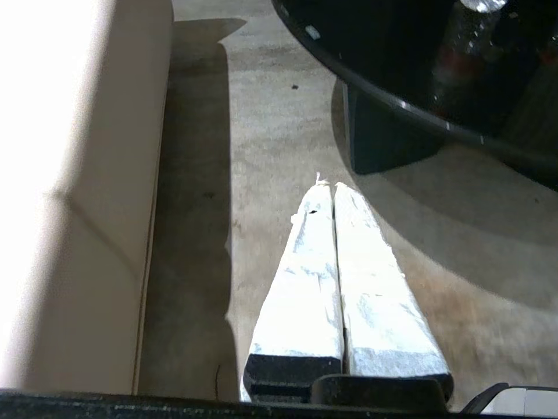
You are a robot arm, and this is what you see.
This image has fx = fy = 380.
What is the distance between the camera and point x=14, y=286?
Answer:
32.2 cm
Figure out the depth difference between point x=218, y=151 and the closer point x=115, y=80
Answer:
41.6 cm
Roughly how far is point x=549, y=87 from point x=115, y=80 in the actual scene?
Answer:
56.3 cm
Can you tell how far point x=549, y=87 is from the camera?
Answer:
42.4 cm
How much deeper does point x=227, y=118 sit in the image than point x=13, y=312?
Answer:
72.0 cm
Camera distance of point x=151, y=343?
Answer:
70.8 cm
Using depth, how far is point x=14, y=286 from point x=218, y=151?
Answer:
67.8 cm
